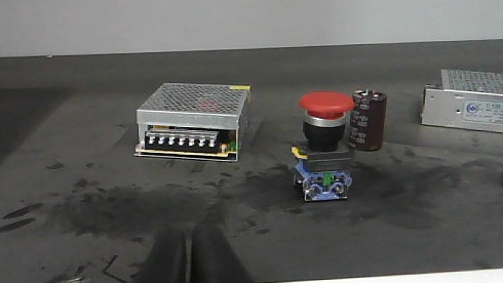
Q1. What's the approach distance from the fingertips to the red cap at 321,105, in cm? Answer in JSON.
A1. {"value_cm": 24.1}

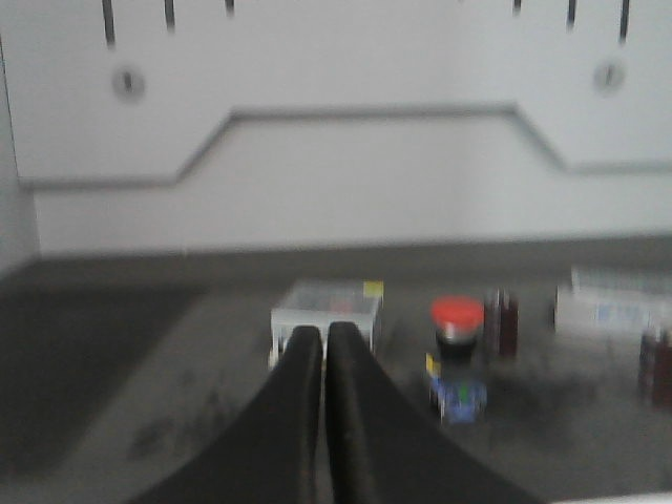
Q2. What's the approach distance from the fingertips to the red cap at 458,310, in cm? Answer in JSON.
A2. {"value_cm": 23.2}

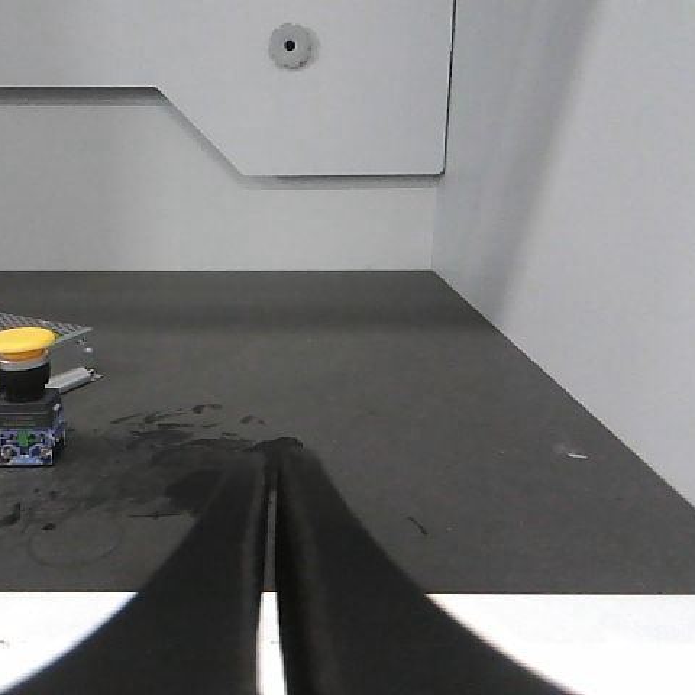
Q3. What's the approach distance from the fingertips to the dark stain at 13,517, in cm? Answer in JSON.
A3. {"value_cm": 20.7}

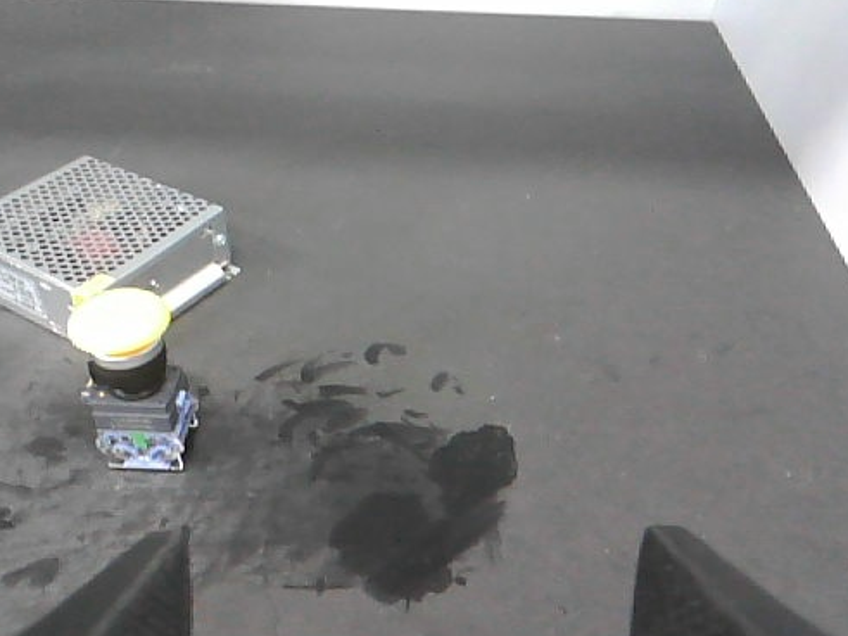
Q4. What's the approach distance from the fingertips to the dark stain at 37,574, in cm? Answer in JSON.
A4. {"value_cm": 18.8}

